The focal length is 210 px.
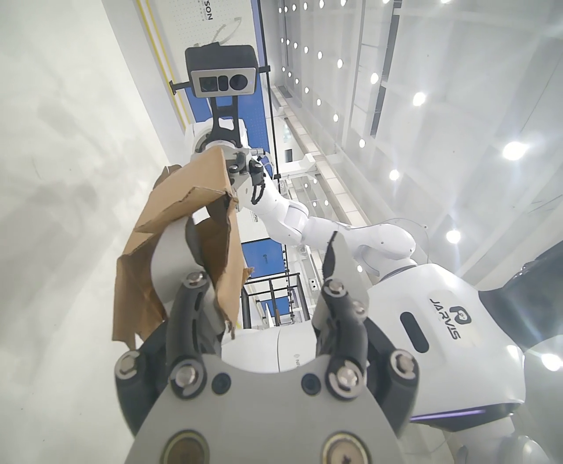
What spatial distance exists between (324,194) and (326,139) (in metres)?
1.77

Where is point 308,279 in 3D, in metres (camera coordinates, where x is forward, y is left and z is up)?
(5.601, -1.055, -1.156)

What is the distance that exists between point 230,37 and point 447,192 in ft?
14.17

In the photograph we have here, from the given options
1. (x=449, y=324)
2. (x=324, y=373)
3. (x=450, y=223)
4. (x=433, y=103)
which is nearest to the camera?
(x=324, y=373)

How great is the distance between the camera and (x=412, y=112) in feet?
12.98

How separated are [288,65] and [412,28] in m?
4.28

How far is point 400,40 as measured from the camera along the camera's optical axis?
12.071 feet

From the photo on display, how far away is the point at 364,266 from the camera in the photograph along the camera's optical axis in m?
0.59

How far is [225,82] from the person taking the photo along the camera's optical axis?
20.2 centimetres

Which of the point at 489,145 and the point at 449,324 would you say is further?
the point at 489,145

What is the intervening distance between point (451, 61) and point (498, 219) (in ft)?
8.75

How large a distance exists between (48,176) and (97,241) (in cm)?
9.2

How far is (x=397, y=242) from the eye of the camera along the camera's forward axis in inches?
20.39

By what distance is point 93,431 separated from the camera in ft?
0.64

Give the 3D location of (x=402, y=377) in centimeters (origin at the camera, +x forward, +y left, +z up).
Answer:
(6.2, -4.1, -4.4)

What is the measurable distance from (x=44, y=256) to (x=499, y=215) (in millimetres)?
4886

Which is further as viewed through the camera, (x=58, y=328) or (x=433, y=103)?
(x=433, y=103)

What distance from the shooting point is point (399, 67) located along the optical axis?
3.90 meters

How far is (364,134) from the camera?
5285 mm

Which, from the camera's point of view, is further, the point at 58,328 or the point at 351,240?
the point at 351,240

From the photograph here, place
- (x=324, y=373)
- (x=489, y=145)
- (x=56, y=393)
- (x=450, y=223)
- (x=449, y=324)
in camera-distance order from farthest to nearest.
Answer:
(x=450, y=223), (x=489, y=145), (x=449, y=324), (x=56, y=393), (x=324, y=373)

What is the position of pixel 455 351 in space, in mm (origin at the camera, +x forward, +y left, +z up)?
(305, -288, -178)

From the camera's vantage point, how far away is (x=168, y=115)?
2335 mm
